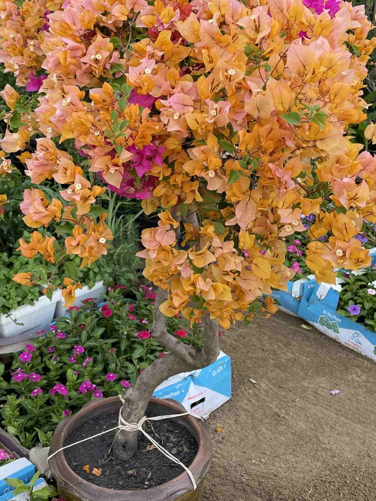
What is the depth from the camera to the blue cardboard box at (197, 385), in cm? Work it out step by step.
Opposite edges: (153, 396), (229, 357)
Physical span parallel to the image plane ≈ 30.0 cm
Span in the image = √((229 − 153)² + (396 − 357)²) = 85 px
Focal length ≈ 620 px
Depth = focal length × physical span ÷ span in the image = 620 × 30.0 ÷ 85 = 218.8 cm
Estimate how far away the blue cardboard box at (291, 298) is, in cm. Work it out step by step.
Opposite edges: (277, 308), (316, 283)
Physical span parallel to the image plane ≈ 21.3 cm
Span in the image = √((316 − 277)² + (308 − 283)²) = 46 px
Depth = focal length × physical span ÷ span in the image = 620 × 21.3 ÷ 46 = 287.1 cm
